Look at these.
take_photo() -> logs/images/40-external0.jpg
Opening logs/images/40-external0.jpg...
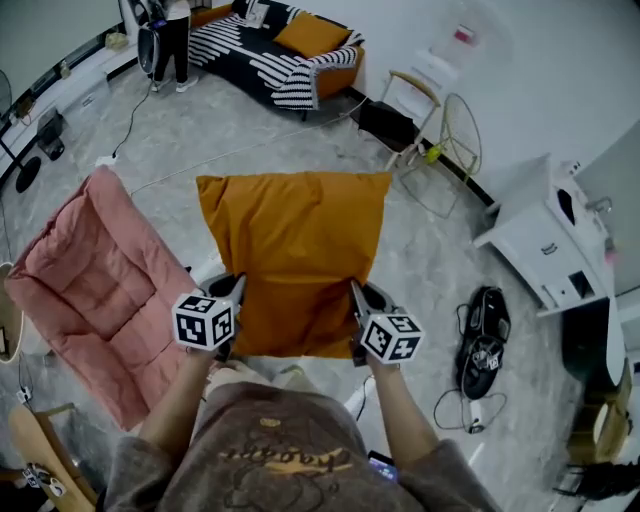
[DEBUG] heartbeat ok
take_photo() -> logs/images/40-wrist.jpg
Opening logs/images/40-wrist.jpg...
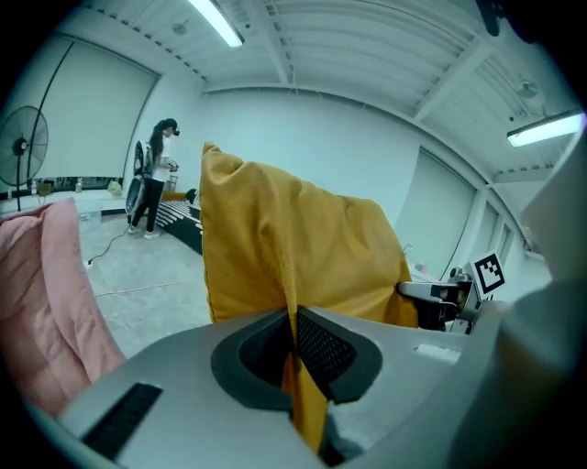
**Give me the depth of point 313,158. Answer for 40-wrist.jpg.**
1.79 meters

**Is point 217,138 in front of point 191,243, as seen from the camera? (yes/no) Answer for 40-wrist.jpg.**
No

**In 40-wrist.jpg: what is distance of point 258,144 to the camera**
1.90 meters

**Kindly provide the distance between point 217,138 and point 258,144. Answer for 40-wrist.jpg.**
0.86 meters

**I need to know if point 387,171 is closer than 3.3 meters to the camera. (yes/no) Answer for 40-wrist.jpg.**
Yes

